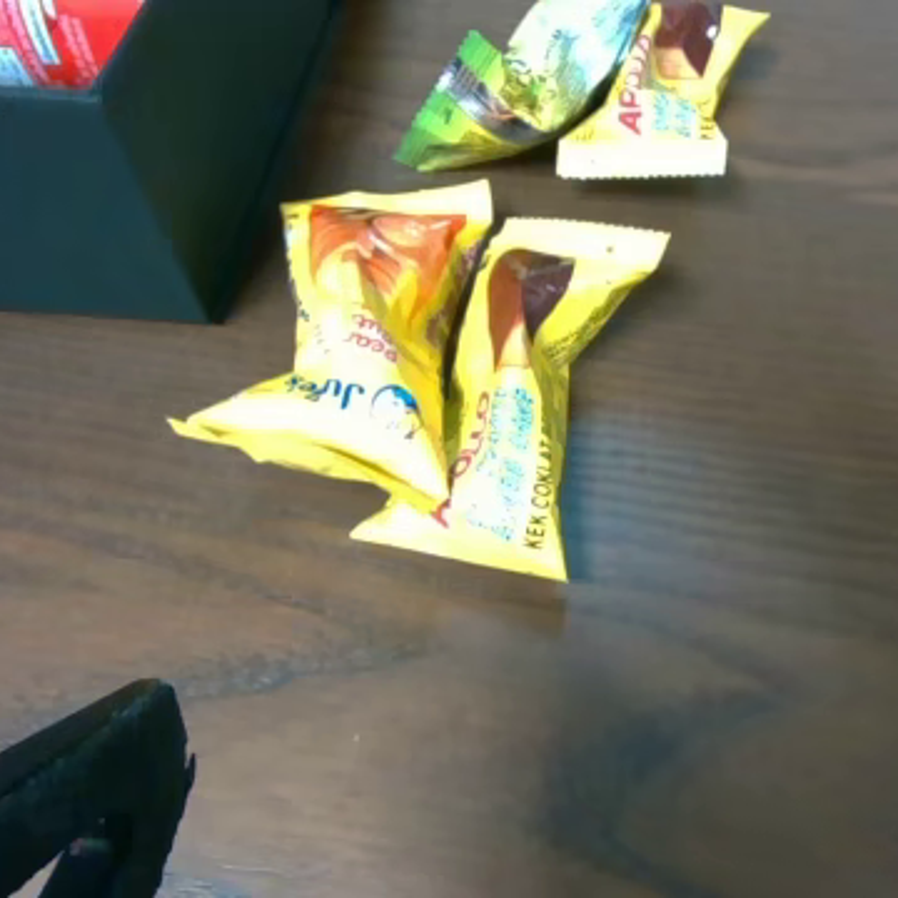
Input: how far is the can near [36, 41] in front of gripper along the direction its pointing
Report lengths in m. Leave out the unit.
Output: 0.159
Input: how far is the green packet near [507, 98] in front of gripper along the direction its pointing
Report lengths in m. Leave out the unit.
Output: 0.208
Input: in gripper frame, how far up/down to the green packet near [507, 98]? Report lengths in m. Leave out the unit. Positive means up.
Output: 0.065
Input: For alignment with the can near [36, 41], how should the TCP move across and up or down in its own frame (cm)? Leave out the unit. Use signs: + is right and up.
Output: -13.7, 8.0
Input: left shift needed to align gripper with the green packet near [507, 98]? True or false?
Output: true
